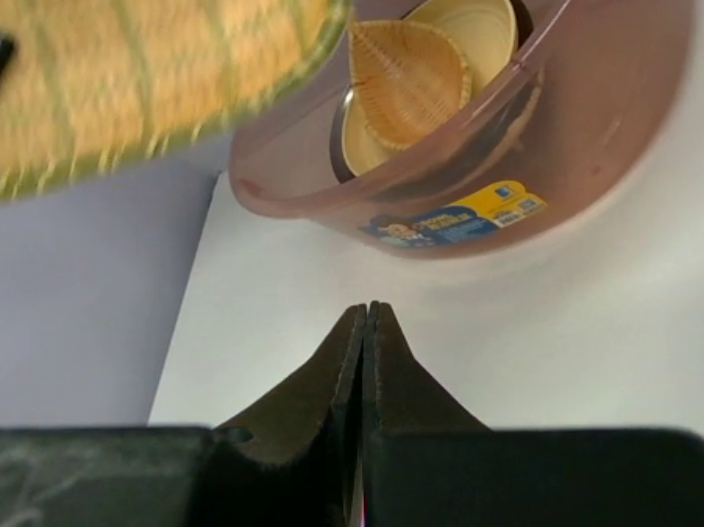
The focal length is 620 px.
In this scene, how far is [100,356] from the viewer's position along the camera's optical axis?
92.1 centimetres

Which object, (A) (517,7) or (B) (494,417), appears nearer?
(B) (494,417)

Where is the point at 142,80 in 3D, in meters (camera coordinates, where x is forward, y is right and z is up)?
(0.303, -0.102, 0.089)

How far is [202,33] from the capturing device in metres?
0.293

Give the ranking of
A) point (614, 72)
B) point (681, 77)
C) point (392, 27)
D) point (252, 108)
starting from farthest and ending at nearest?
point (392, 27), point (681, 77), point (614, 72), point (252, 108)

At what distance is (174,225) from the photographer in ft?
3.488

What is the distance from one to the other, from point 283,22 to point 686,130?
0.926 ft

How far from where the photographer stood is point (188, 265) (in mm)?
1059

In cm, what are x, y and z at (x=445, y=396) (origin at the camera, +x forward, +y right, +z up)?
(9.0, 1.4, -1.9)

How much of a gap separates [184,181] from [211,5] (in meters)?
0.842

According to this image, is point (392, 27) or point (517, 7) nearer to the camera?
point (517, 7)

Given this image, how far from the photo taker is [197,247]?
1.066 metres

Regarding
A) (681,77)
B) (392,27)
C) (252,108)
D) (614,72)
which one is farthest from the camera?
(392,27)

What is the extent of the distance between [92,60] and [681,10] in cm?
37.6

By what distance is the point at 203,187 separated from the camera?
112.5 cm

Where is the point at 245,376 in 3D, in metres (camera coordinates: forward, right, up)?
(0.698, -0.117, -0.125)

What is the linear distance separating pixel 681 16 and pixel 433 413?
1.417ft

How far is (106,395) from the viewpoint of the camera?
913mm

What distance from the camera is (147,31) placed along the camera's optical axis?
304 millimetres

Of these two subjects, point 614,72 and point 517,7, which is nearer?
point 614,72

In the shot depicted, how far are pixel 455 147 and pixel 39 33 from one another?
0.227m

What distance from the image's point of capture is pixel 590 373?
38.0 centimetres
